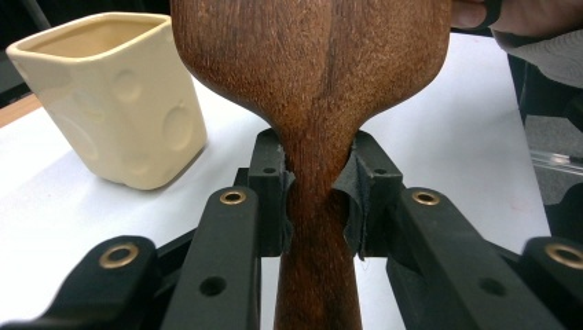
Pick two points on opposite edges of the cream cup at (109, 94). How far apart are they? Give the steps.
Physical size ≈ 13.4 cm
Edges: (82, 18), (144, 190)
Size in the image = √((144 - 82)² + (190 - 18)²) = 183 px
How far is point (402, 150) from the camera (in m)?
0.260
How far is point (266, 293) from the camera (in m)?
0.175
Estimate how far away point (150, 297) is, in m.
0.061
